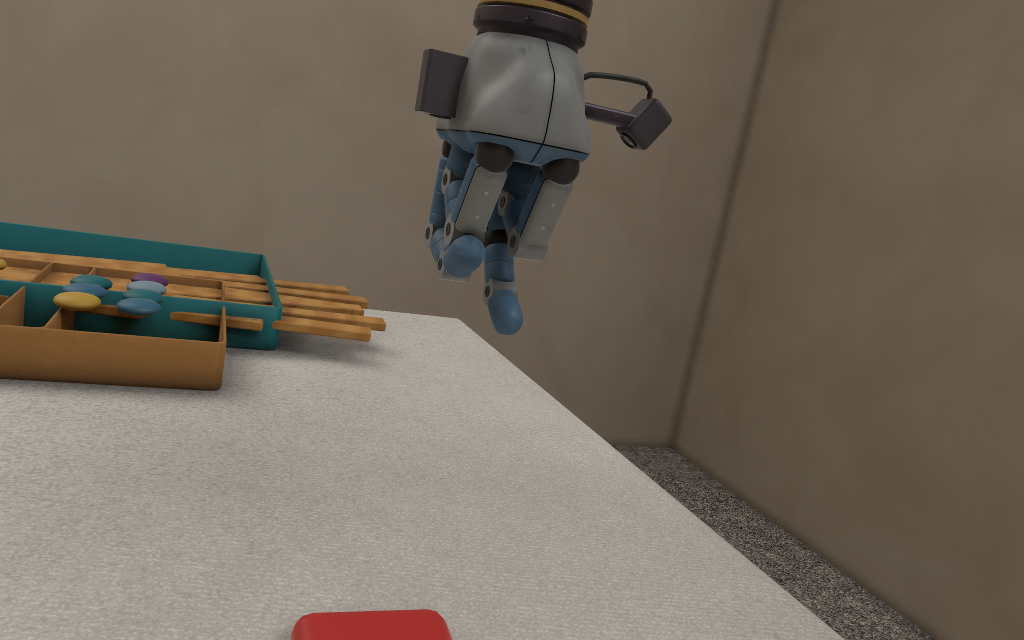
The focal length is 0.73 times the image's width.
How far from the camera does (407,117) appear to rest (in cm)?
254.3

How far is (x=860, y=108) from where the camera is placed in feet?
8.18

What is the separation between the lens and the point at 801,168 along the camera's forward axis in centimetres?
271.5

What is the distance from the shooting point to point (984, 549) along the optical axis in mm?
1967

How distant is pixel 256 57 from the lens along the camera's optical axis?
233.8 cm

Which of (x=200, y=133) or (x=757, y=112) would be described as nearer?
(x=200, y=133)

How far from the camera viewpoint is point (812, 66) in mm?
2714

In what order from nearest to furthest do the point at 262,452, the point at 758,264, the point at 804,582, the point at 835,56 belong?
1. the point at 262,452
2. the point at 804,582
3. the point at 835,56
4. the point at 758,264

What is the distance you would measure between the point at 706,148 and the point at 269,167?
165.2 cm

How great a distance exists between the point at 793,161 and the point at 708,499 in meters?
1.27

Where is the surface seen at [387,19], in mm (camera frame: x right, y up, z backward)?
(-403, 973, -2446)

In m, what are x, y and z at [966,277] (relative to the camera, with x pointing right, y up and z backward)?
(1.256, 0.117, -2.087)

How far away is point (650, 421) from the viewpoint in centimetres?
320.3

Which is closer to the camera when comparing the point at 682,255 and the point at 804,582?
the point at 804,582

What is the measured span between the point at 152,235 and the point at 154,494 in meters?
2.02

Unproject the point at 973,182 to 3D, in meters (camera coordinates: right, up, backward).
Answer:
(1.280, 0.382, -2.096)

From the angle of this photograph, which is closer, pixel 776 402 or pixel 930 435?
pixel 930 435

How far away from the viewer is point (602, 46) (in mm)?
2726

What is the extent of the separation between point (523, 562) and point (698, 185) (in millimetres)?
2644

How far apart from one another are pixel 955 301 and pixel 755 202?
95.6 centimetres

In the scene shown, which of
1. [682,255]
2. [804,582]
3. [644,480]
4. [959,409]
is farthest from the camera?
[682,255]

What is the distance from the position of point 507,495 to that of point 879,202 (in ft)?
6.98

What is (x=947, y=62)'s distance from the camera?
2.21 meters
